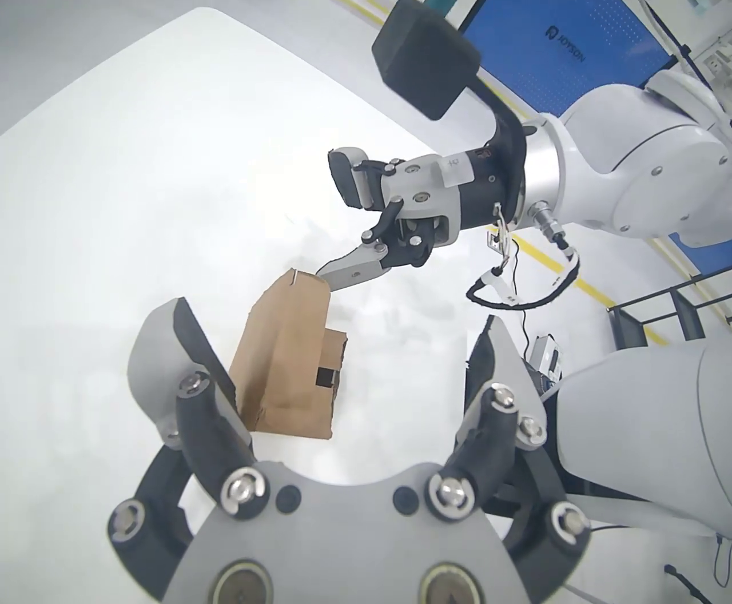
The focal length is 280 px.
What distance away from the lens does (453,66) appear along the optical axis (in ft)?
0.358

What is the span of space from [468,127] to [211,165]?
2.440m

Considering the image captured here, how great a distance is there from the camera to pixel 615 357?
14.65 inches

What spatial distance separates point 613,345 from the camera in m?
1.743

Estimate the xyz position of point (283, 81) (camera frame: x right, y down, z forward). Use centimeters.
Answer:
(-10.9, -36.8, 43.1)

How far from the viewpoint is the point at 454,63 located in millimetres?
108

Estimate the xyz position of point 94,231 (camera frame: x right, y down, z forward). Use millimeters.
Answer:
(-239, -70, 242)

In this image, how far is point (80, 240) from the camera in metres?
0.235

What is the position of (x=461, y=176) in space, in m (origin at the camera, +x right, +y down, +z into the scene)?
(0.077, -0.090, 0.185)

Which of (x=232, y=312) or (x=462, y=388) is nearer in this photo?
(x=232, y=312)

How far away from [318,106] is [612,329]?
2.371 meters

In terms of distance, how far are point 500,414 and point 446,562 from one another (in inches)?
1.58

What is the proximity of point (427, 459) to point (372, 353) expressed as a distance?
137 millimetres

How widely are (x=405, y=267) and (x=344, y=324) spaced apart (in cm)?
14.0

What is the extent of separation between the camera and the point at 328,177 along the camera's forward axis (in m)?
0.398

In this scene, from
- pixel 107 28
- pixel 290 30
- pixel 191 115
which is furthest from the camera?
pixel 290 30

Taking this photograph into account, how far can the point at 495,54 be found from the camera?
83.09 inches

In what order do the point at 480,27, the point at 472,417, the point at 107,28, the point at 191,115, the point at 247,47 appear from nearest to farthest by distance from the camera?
the point at 472,417 → the point at 191,115 → the point at 247,47 → the point at 107,28 → the point at 480,27

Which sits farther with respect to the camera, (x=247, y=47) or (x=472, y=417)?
(x=247, y=47)

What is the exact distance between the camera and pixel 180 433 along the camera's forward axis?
0.227 ft

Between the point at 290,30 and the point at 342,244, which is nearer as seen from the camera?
the point at 342,244

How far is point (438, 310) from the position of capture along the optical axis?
402 mm

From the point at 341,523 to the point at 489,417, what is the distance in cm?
4.8
